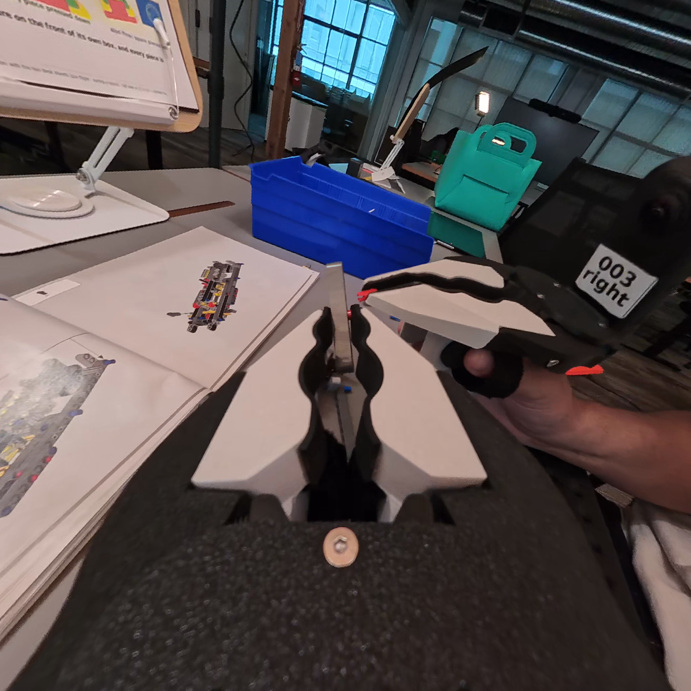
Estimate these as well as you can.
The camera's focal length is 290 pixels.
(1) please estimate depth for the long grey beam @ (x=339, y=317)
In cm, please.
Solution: 13.7
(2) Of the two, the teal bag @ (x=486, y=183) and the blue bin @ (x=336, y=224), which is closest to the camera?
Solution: blue bin
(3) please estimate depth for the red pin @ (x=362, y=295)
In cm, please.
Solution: 14.3
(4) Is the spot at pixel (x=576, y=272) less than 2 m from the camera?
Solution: yes
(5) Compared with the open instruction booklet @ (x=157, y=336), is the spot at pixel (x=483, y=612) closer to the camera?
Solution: yes
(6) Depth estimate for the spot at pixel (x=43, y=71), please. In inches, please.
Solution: 9.7
